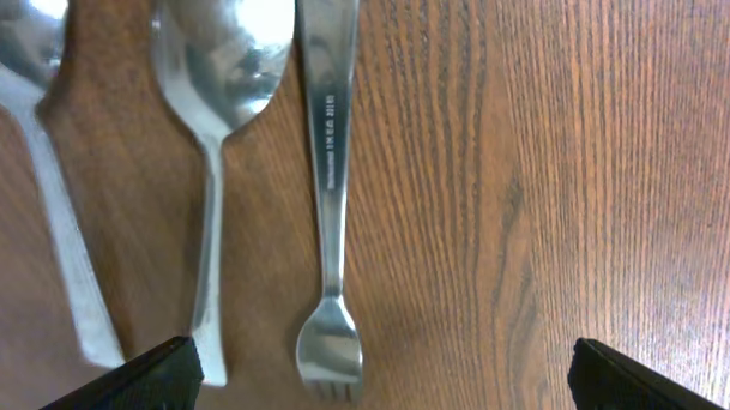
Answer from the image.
In the camera's image, would moving the spoon at (222, 40) straight to the left head it toward the utensil at (38, 66)? yes
If the spoon at (222, 40) and the utensil at (38, 66) got mixed up and traded places, where would the spoon at (222, 40) sit relative to the utensil at (38, 66) afterward, right or left? left
